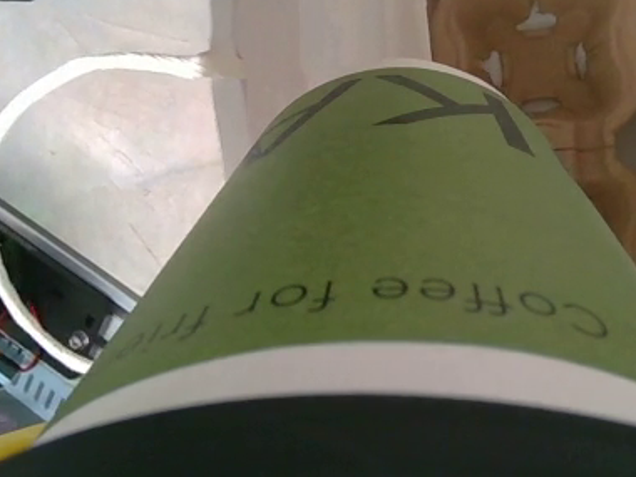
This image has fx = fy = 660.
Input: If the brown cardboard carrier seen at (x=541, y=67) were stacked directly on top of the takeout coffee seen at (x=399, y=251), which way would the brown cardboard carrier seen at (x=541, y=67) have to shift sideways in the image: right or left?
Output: left
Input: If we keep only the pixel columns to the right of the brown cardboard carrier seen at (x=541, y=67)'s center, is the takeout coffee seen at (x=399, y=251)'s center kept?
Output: no
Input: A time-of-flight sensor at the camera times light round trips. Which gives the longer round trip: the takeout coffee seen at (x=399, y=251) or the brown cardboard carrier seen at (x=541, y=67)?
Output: the brown cardboard carrier
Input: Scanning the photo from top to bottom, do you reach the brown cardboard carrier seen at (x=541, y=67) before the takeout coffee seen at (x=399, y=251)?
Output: yes
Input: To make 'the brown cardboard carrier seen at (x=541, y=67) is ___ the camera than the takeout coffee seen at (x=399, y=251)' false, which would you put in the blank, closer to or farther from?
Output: closer to
